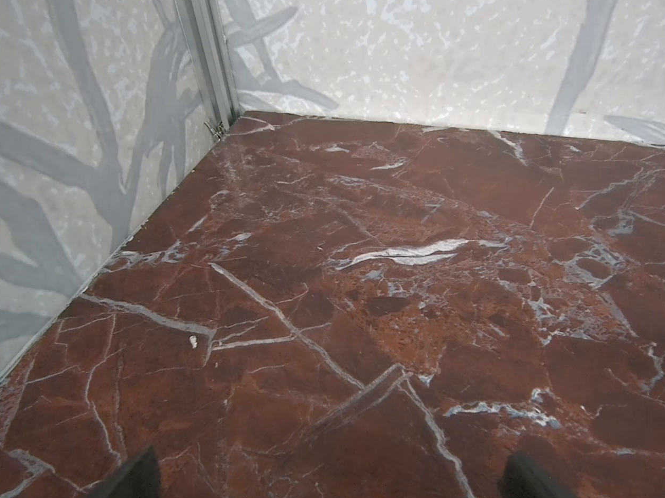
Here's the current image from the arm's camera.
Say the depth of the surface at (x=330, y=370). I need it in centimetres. 19.8 centimetres
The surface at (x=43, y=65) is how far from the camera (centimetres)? 27.2 centimetres
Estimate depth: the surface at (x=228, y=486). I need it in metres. 0.160 metres
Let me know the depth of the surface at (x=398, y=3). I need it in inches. 14.6 inches
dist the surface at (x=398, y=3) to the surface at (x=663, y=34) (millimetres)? 239 millimetres
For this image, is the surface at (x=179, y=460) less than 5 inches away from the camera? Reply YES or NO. NO
